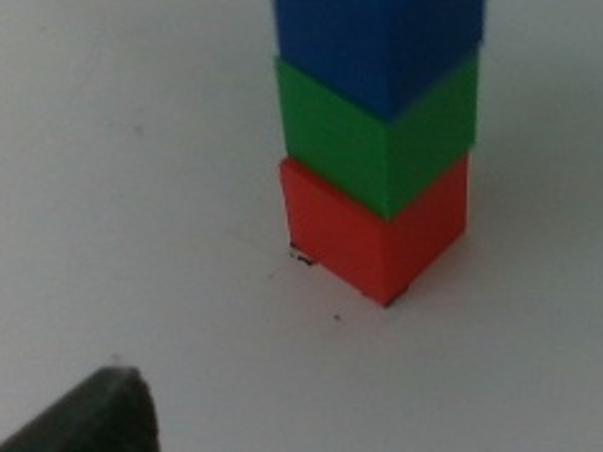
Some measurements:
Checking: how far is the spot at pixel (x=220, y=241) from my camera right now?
roughly 46.0 centimeters
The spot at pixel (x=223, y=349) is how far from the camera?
roughly 43.1 centimeters
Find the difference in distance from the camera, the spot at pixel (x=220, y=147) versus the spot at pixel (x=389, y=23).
roughly 16.0 centimeters
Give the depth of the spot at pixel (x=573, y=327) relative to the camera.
roughly 41.9 centimeters
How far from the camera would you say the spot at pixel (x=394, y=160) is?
roughly 37.7 centimeters
